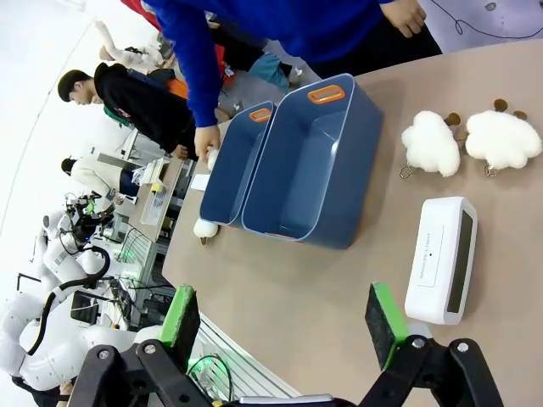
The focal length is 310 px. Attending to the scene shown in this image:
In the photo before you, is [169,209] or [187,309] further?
[169,209]

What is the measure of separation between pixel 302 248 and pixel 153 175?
190.0 cm

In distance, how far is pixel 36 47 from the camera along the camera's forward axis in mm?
3568

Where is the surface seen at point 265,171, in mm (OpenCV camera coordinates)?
(-13, -71, 576)

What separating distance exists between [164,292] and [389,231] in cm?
189.2

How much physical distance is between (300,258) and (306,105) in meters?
0.29

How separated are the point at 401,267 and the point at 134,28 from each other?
5.72 metres

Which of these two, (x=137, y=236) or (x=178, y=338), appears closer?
(x=178, y=338)

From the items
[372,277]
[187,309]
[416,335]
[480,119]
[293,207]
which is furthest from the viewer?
[293,207]

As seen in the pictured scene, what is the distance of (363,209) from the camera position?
46.5cm

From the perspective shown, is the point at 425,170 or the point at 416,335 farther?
the point at 425,170

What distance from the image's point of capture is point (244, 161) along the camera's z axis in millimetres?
785

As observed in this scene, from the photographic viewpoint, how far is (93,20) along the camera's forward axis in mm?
3960

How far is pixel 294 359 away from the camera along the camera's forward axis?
1.544ft

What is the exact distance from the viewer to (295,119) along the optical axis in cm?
60.7

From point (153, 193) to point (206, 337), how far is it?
1.33m

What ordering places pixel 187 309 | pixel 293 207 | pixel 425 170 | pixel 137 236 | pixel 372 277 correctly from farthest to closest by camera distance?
pixel 137 236 → pixel 293 207 → pixel 372 277 → pixel 425 170 → pixel 187 309

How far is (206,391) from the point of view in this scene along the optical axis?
87.3cm

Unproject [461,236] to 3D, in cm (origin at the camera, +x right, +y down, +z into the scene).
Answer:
(19.7, 2.8, 27.8)

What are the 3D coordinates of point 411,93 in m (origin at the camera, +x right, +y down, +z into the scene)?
(0.231, -0.193, 0.452)

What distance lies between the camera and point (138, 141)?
416.8cm

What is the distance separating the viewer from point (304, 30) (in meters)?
0.58

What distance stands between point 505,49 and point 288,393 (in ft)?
2.63
